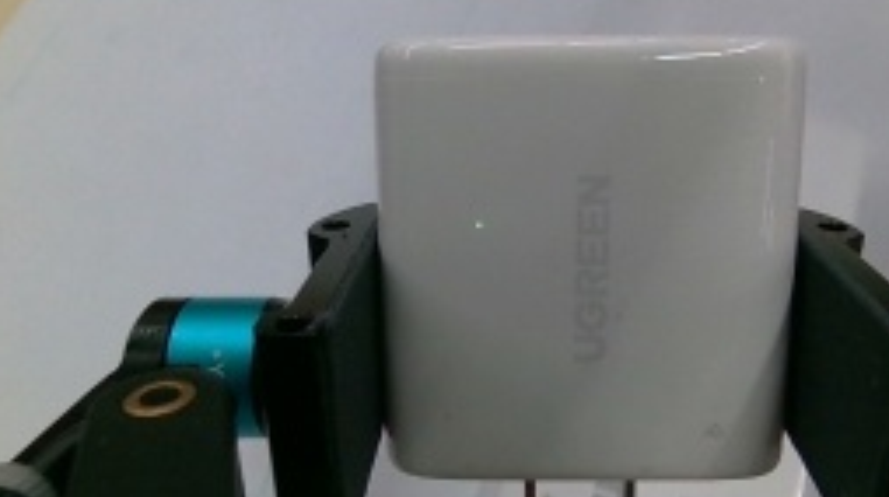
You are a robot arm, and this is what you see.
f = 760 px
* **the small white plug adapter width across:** 2 in
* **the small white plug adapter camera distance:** 3 in
